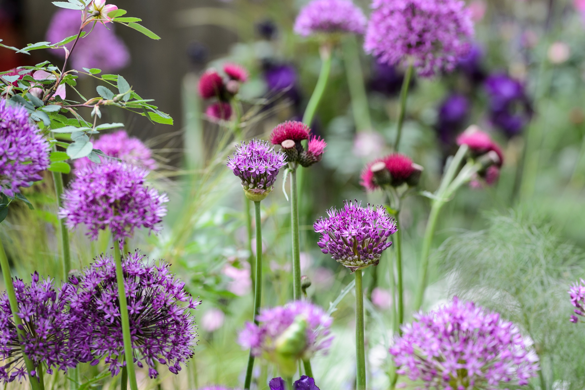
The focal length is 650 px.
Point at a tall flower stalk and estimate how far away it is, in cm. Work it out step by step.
Pixel: (257, 190)
Edge pixels: (246, 389), (257, 139)
Size in the image = sqrt((257 - 246)^2 + (389 - 139)^2) = 250 px
True size: about 19.0 cm
Depth = focal length * true size / size in the image = 650 * 19.0 / 250 = 49.4 cm
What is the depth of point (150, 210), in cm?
43.7
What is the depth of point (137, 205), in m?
0.432
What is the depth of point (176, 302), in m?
0.483
